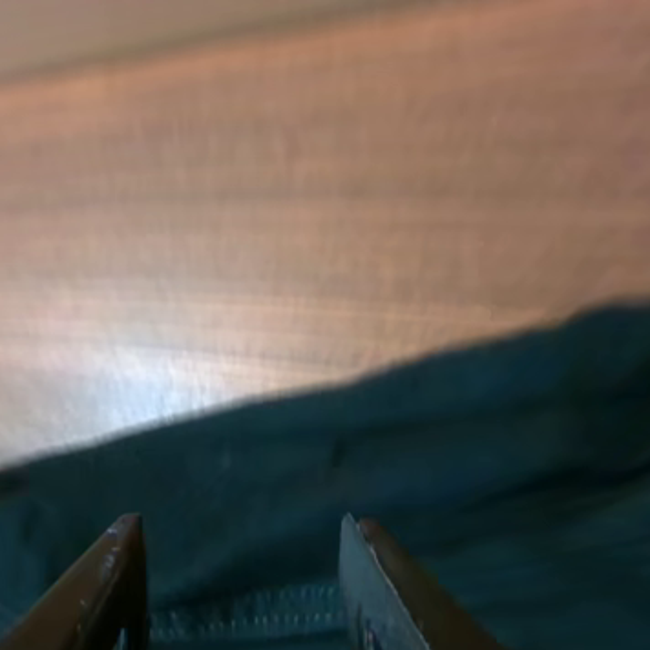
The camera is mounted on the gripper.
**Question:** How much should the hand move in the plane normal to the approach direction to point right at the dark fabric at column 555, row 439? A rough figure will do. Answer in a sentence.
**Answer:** It's 9 centimeters right and 3 centimeters down in the gripper's frame.

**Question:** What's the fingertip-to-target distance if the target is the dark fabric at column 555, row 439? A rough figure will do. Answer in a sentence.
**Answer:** Measured from the fingertips, the dark fabric at column 555, row 439 is 12 centimeters away.

